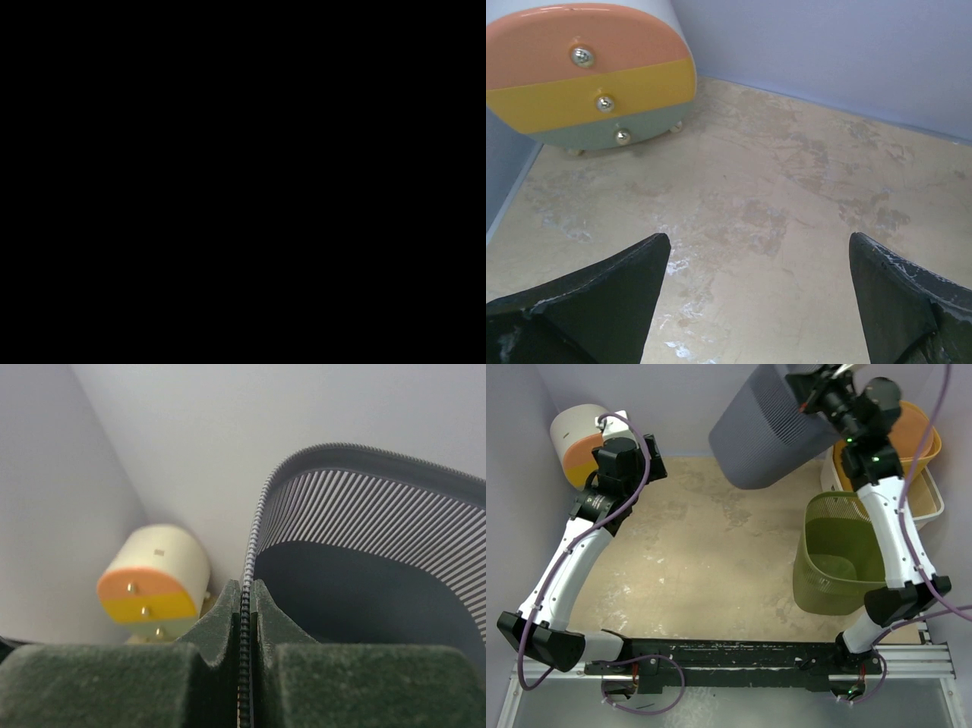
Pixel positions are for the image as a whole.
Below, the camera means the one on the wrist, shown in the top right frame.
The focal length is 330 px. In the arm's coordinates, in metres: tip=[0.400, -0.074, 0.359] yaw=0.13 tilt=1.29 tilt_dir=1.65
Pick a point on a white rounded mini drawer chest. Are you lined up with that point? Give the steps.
White rounded mini drawer chest: pixel (579, 69)
Going straight down, the gripper lands at: (729, 306)
Gap right in the picture ≈ -0.181 m
Gap up in the picture ≈ 0.218 m
Picture right, in the arm's axes = (cos(yaw), sin(yaw)) = (cos(0.13), sin(0.13)) = (0.992, 0.130)
Picture up, in the arm's axes = (-sin(yaw), cos(yaw)) = (-0.130, 0.992)
Move = gap right · picture right + gap up · picture up = -0.181 · (0.992, 0.130) + 0.218 · (-0.130, 0.992) = (-0.208, 0.193) m
New position = tip + move = (0.400, -0.074) + (-0.208, 0.193) = (0.192, 0.119) m
Length of the move = √((-0.208)² + 0.193²) = 0.284 m
Lined up (within 0.02 m)? 0.284 ≥ 0.02, so no
